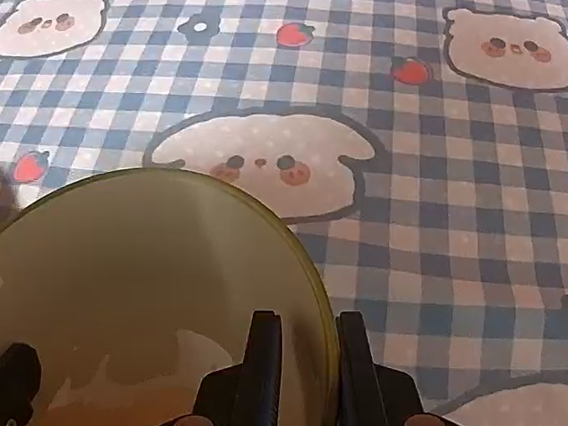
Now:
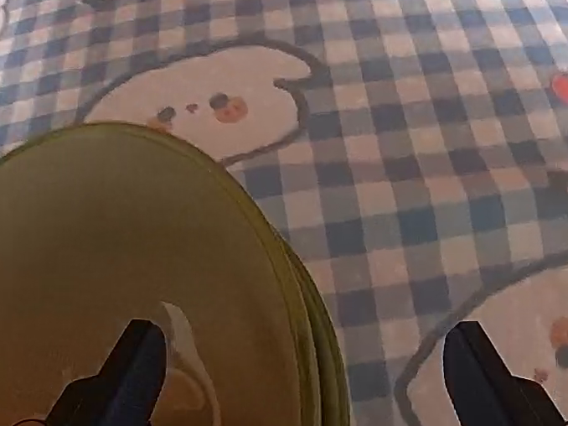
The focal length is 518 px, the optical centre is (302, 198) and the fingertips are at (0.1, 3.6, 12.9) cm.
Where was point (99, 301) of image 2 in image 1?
[154, 327]
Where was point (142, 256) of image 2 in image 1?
[203, 301]
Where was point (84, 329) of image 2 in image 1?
[131, 338]
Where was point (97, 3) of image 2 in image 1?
[192, 35]
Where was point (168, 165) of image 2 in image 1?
[248, 223]
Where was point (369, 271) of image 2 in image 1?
[384, 349]
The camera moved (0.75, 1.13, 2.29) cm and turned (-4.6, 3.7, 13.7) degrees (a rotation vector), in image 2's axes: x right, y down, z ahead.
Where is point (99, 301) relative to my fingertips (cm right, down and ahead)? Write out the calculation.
Match in image 1: (154, 327)
Lens distortion: too large to triangulate
Depth ≈ 13.1 cm
Right of the camera ≈ -5.5 cm
Down from the camera ≈ 2.8 cm
Offset = (right, down, depth) - fingertips = (-5.5, 2.8, 13.1) - (0.1, 3.6, 12.9) = (-5.6, -0.8, 0.2) cm
Between the fingers? no
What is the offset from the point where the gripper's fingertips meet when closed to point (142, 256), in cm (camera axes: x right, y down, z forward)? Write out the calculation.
Match in image 1: (203, 301)
Lens distortion: too large to triangulate
Depth ≈ 12.7 cm
Right of the camera ≈ -4.1 cm
Down from the camera ≈ 1.5 cm
Offset = (right, down, depth) - fingertips = (-4.1, 1.5, 12.7) - (0.1, 3.6, 12.9) = (-4.2, -2.1, -0.2) cm
Between the fingers? no
